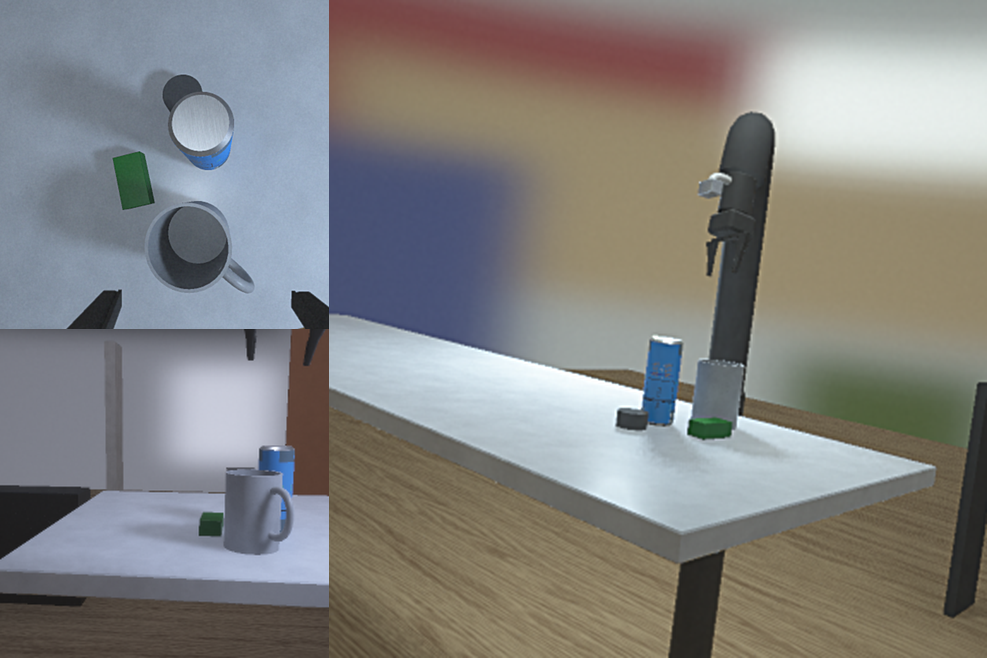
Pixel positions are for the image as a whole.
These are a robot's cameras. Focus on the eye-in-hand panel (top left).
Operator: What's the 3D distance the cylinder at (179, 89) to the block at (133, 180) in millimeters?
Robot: Around 120 millimetres.
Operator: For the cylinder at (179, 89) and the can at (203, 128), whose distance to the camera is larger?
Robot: The cylinder.
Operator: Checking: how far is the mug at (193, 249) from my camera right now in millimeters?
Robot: Around 354 millimetres.
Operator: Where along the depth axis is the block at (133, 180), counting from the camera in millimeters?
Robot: Around 355 millimetres.
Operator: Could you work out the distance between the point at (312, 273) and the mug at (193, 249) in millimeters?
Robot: Around 138 millimetres.
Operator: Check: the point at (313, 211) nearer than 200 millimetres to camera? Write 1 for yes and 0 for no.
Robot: 0
